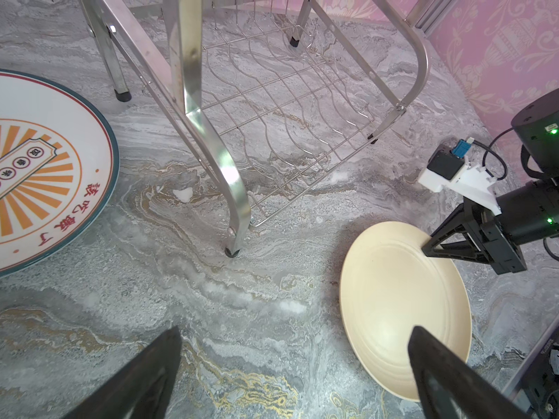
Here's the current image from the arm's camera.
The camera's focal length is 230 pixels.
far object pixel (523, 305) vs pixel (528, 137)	Pixel (523, 305)
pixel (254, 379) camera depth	243 mm
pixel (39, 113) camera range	263 mm
